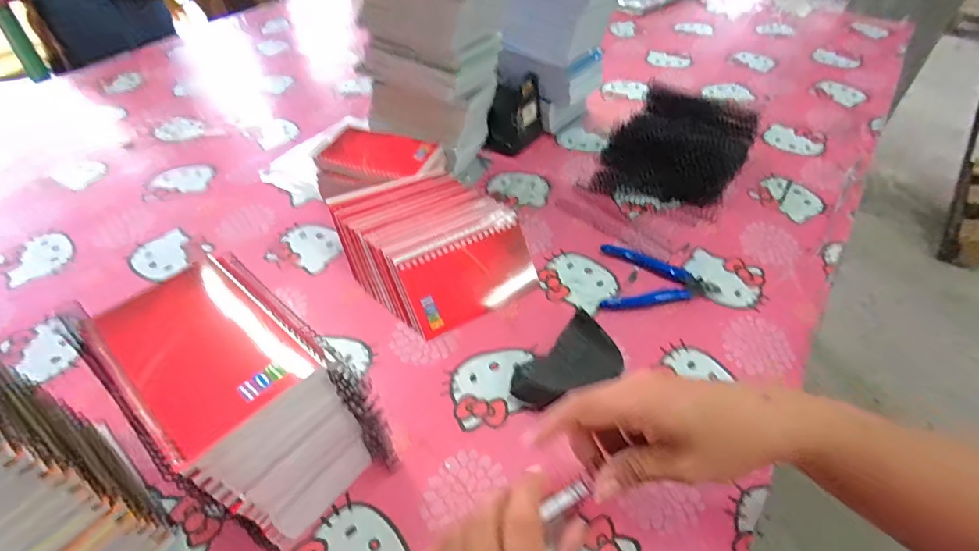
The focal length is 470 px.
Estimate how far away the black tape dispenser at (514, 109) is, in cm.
63.1
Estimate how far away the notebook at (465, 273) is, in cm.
46.0
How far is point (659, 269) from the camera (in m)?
0.477
